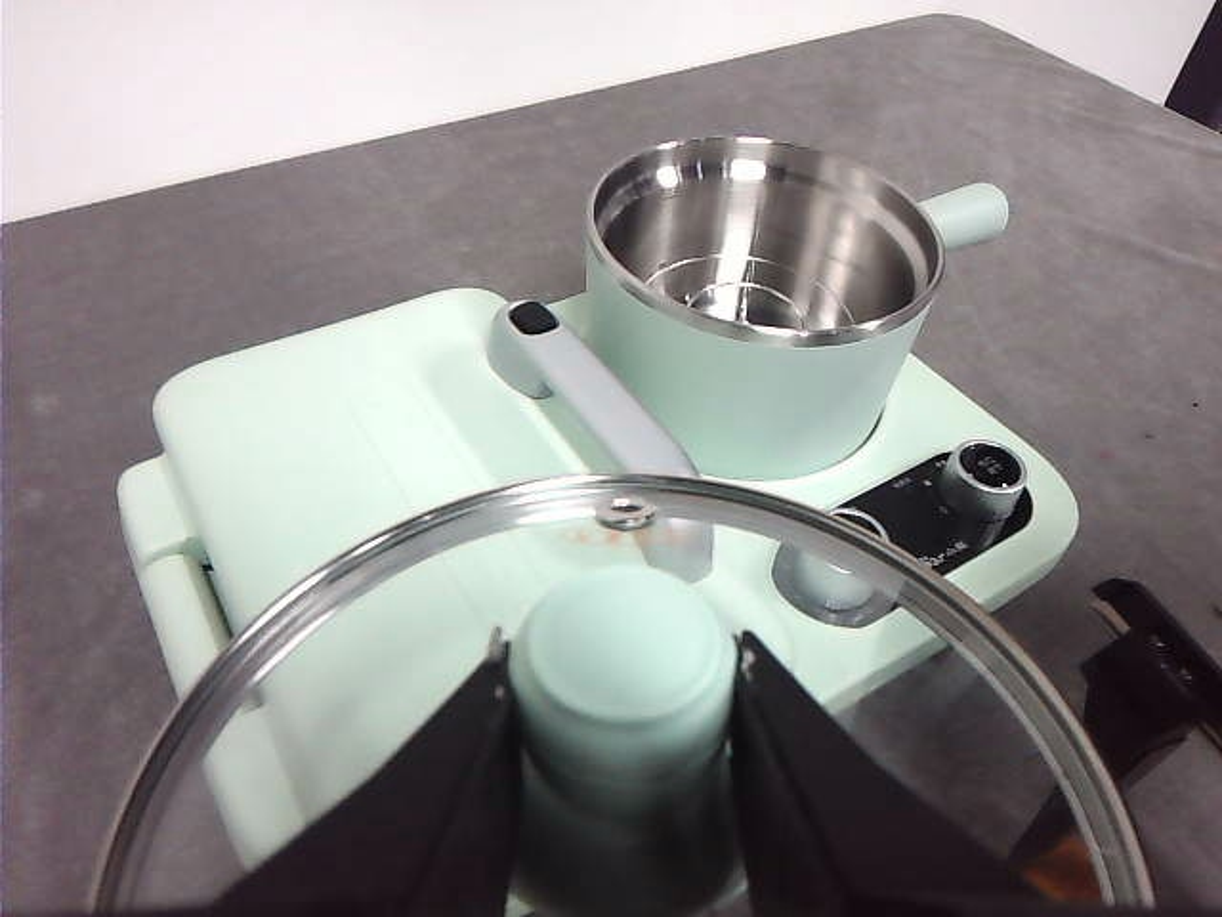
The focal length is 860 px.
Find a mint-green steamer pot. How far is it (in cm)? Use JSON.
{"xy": [766, 276], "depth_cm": 45.3}
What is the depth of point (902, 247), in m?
0.41
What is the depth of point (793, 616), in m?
0.19
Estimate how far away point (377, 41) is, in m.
0.65
